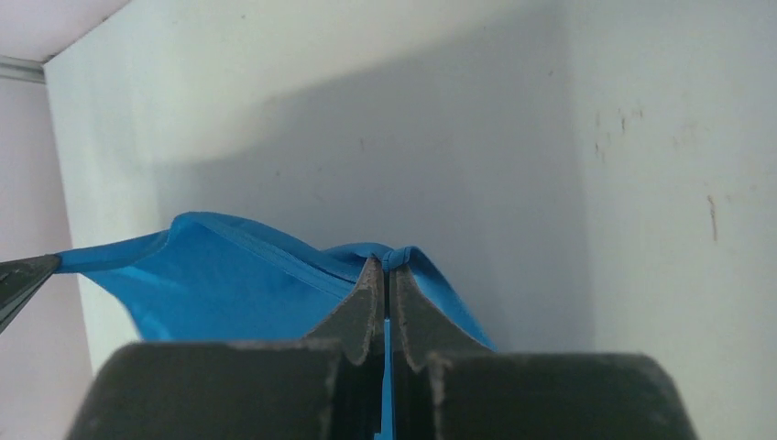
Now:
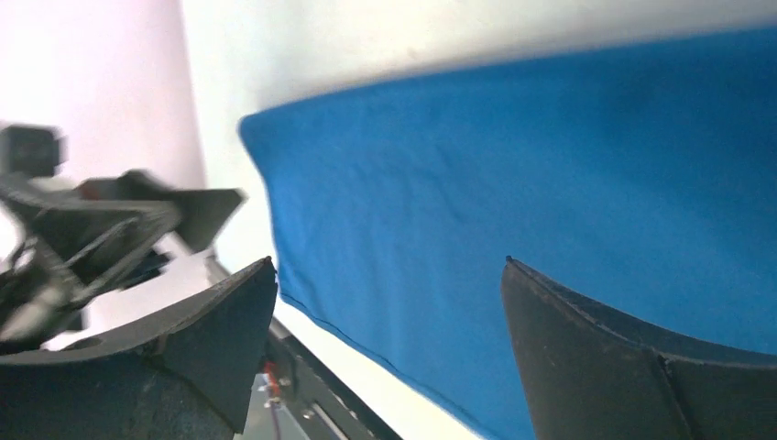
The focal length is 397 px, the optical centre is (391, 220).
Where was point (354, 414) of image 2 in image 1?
out of view
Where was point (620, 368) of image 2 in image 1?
on the gripper
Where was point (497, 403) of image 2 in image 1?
out of view
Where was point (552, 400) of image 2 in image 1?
on the gripper
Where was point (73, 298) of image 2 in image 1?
out of view
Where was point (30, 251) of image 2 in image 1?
out of view
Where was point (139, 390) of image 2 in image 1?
on the gripper
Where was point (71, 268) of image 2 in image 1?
out of view
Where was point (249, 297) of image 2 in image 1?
on the gripper
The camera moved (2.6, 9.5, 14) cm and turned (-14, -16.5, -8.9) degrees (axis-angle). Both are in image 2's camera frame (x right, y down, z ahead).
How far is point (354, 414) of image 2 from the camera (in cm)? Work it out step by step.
Match in image 1: out of view, so can't triangulate
Depth by eye ≈ 40.4 cm
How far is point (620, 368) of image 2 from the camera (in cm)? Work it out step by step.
Match in image 1: it moves with the camera, so can't triangulate
Depth by eye ≈ 7.3 cm
